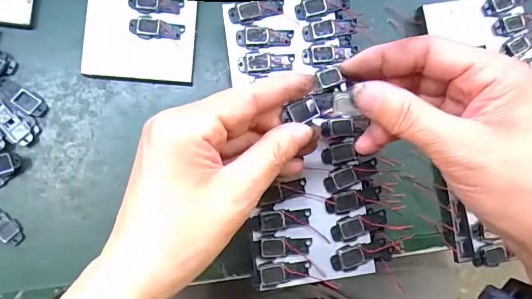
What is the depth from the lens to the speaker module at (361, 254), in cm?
27.8
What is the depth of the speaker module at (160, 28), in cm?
30.3
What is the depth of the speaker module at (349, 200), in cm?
28.1
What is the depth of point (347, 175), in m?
0.281
